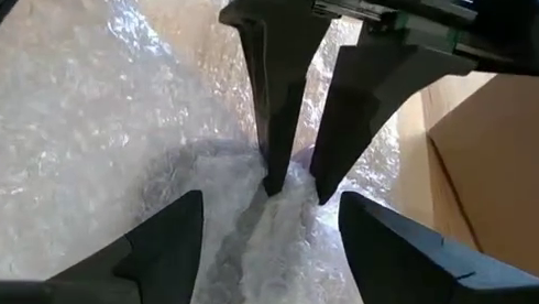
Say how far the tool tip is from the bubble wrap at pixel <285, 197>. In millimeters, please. Estimated at 42 mm.
